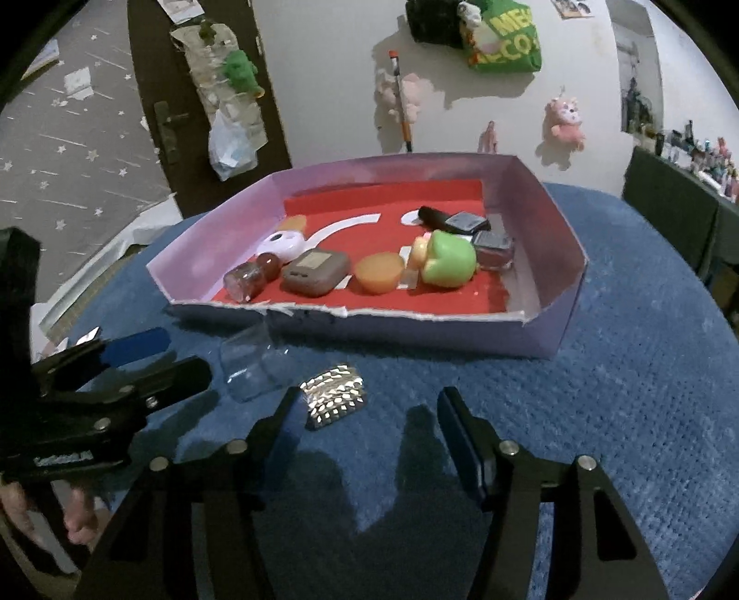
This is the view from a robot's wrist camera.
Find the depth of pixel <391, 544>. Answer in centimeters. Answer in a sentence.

The camera is separated from pixel <391, 544> by 9.2 cm.

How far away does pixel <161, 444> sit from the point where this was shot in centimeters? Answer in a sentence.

The z-distance from the camera to pixel <161, 444> is 14.1 cm.

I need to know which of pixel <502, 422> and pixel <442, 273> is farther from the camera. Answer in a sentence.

For pixel <502, 422> versus pixel <442, 273>, the deeper object is pixel <442, 273>.

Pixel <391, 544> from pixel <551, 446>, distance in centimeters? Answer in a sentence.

The Euclidean distance from pixel <391, 544> to pixel <551, 446> measures 8.7 cm.

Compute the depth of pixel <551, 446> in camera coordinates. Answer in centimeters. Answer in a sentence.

In camera coordinates, pixel <551, 446> has a depth of 10.6 cm.

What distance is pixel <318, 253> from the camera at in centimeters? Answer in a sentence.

The distance between the lens and pixel <318, 253> is 23.2 cm.

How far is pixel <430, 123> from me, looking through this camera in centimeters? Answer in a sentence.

Pixel <430, 123> has a depth from the camera of 105.4 cm.

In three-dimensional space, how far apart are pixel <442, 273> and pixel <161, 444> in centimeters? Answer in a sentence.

The straight-line distance between pixel <442, 273> and pixel <161, 444> is 22.6 cm.

